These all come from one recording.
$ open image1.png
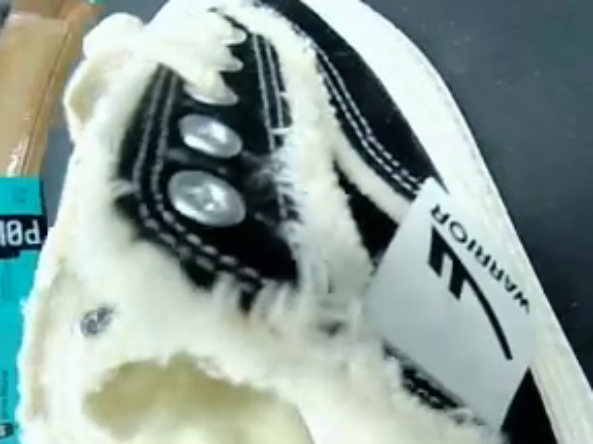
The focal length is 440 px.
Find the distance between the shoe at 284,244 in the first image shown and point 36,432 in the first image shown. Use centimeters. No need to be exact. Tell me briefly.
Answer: They're about 8 centimeters apart.
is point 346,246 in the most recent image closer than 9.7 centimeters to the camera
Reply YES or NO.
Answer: YES.
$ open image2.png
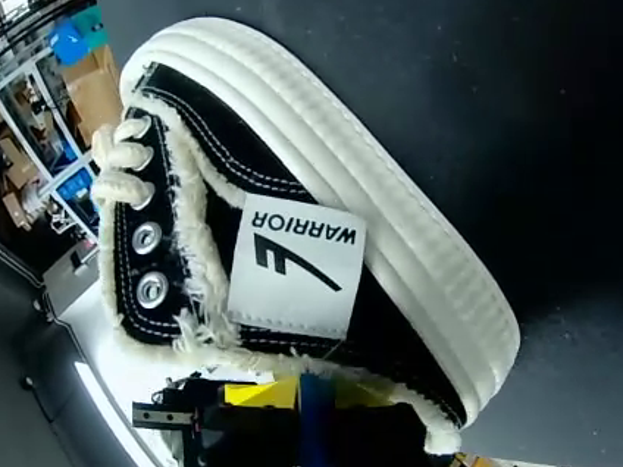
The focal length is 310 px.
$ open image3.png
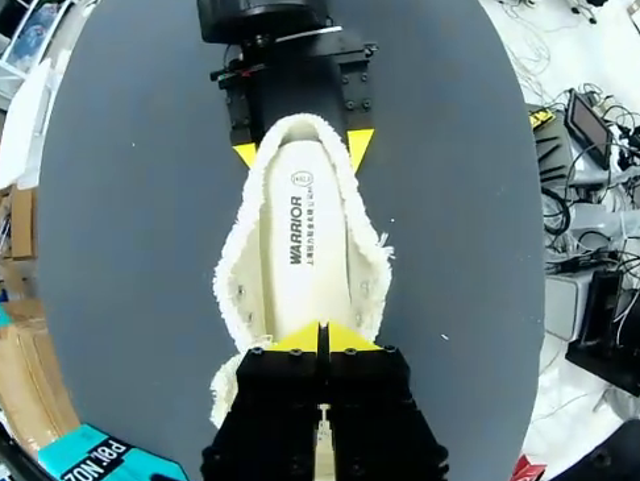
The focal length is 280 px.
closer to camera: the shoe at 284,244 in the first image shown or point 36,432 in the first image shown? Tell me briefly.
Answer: The shoe at 284,244 in the first image shown is the nearer one.
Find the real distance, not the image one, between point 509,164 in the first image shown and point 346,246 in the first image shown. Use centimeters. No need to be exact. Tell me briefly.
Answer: That's roughly 8 centimeters.
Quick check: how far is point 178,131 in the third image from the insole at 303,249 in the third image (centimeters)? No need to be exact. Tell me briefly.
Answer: It comes to 18 centimeters.
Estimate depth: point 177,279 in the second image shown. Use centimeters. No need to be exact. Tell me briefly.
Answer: Close to 9 centimeters.
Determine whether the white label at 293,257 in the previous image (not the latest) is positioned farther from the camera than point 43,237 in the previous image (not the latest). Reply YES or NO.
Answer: NO.
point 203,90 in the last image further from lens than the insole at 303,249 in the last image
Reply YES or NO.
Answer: YES.
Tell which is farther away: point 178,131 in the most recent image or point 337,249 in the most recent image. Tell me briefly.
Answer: The farther one is point 178,131 in the most recent image.
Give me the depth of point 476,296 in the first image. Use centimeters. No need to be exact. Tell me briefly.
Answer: I'd estimate 7 centimeters.
